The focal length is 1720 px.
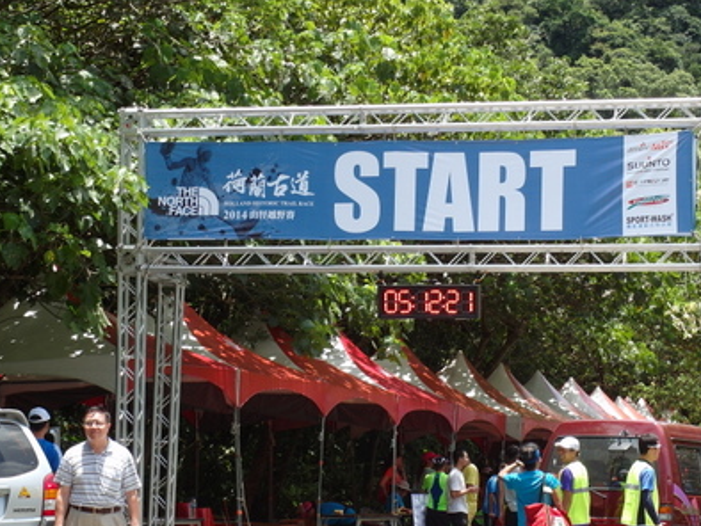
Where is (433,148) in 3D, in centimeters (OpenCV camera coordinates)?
(82, -114, 1708)

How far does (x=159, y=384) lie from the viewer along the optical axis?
1799 centimetres

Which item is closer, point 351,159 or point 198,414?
point 351,159

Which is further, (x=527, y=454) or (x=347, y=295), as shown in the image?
(x=347, y=295)

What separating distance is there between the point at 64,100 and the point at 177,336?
272 centimetres

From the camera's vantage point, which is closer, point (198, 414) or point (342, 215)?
point (342, 215)

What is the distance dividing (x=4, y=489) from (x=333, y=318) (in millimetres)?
9615

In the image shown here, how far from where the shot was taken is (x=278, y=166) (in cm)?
1751

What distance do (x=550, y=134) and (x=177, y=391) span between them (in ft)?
41.0

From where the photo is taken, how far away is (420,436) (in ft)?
112

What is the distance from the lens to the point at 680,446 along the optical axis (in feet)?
61.9

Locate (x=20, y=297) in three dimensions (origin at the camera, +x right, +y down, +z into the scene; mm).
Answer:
(-4047, 425, 21050)

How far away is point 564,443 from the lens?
57.4ft

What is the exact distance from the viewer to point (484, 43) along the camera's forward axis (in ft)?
137

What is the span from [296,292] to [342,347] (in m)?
3.20

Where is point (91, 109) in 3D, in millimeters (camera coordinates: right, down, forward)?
(-2656, -1579, 17658)

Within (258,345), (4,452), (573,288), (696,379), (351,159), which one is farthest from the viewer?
(696,379)

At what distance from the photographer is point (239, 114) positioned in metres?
16.9

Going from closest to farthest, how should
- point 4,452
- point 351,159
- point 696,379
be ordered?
point 4,452 < point 351,159 < point 696,379

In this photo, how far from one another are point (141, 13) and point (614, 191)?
249 inches

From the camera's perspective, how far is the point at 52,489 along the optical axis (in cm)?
1456

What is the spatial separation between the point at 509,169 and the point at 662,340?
1011 inches

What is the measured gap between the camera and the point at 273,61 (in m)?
20.9
